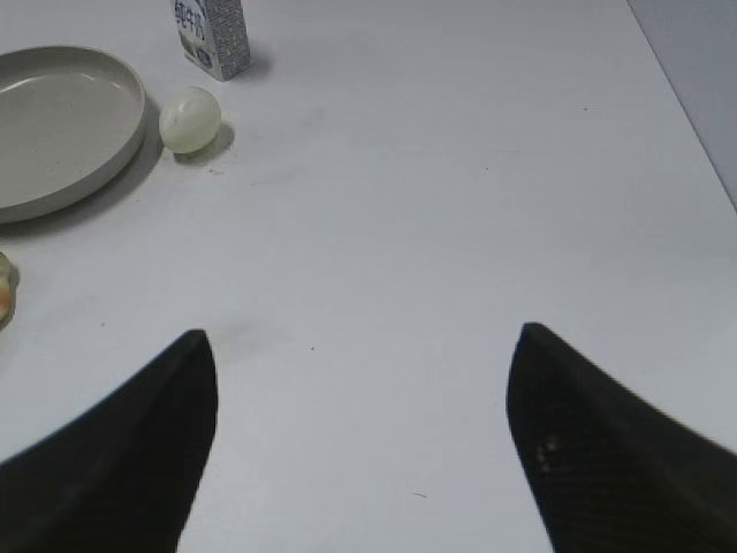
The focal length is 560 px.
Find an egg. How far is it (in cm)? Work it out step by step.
Position in the image: (190, 121)
Edge pixels: (191, 85), (191, 156)
Span in the image = 156 − 85 = 71 px
True span ≈ 5.8 cm
Depth = focal length × true span ÷ span in the image = 560 × 5.8 ÷ 71 = 45.7 cm
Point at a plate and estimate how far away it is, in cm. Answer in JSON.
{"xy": [109, 161], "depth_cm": 44.4}
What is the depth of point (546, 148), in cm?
48.7
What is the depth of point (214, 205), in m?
0.46
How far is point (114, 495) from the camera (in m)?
0.07
